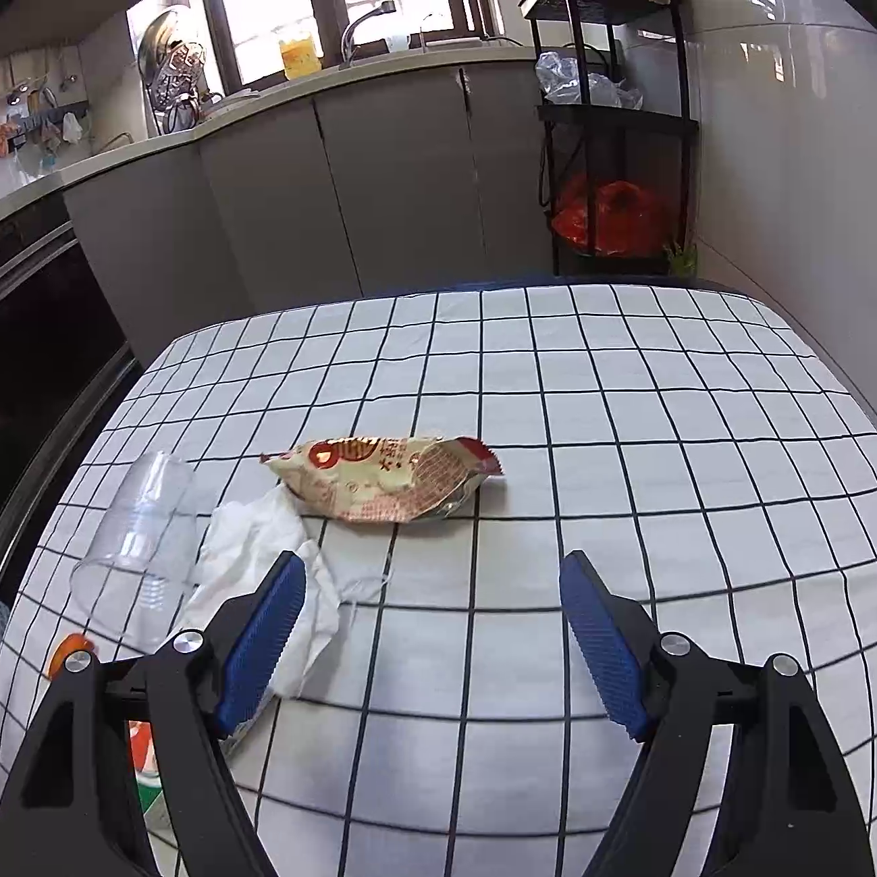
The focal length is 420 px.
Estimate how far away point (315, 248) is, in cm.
100.4
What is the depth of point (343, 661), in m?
0.159
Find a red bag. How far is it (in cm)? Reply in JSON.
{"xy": [613, 217], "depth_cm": 57.1}
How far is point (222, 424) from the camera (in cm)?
29.2
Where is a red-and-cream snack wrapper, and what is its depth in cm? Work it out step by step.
Pixel: (390, 476)
Opposite edges: (279, 480), (484, 480)
Size in the image = 484 − 279 = 205 px
Physical size ≈ 10.2 cm
Depth = focal length × physical size / size in the image = 420 × 10.2 / 205 = 20.9 cm
